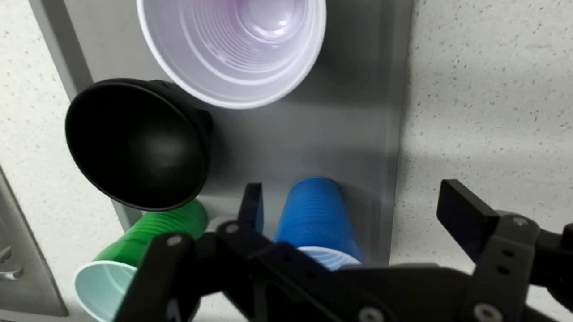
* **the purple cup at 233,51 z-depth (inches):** 9
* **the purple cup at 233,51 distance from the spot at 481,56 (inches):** 8
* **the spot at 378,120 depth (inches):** 12
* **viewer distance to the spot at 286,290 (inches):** 3
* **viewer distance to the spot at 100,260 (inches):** 10
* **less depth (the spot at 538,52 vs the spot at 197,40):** spot at 197,40
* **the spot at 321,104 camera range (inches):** 12
